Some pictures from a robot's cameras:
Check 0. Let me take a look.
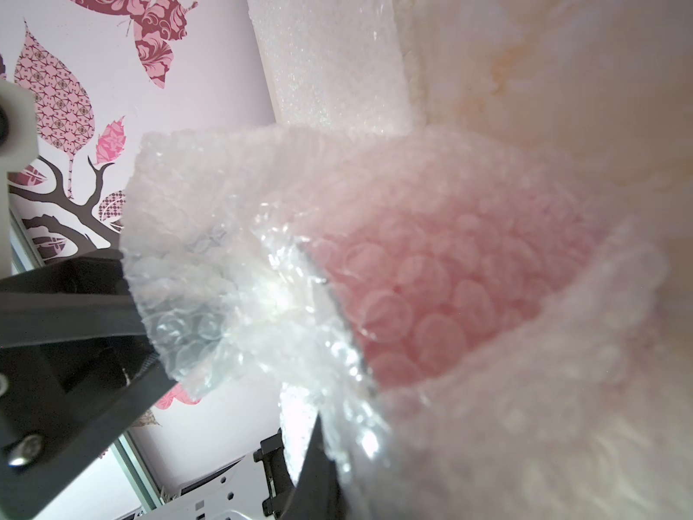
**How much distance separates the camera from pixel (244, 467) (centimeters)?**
About 33.0 cm

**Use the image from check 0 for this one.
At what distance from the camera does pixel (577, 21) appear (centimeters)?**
About 7.8 cm

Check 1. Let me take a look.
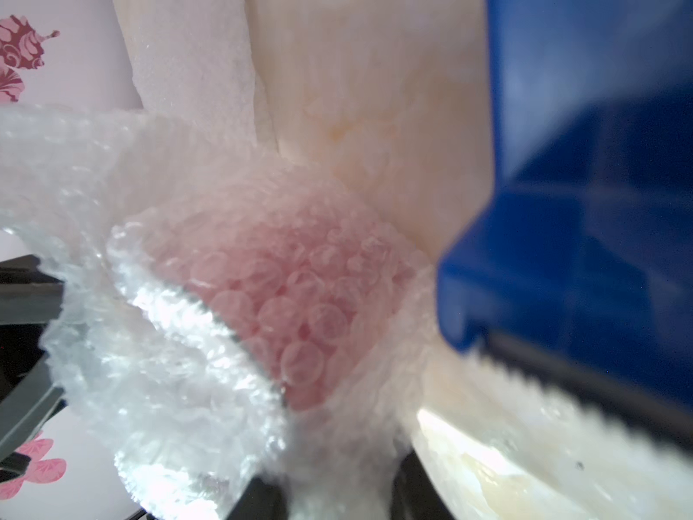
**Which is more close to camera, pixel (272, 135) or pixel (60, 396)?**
Pixel (60, 396)

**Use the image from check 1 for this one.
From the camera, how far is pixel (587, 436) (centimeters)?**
About 9.6 cm

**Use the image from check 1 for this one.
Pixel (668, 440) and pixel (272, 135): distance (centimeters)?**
About 20.7 cm

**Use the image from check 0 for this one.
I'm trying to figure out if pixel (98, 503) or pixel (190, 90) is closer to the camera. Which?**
Pixel (190, 90)

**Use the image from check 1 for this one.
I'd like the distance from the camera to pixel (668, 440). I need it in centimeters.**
About 8.1 cm

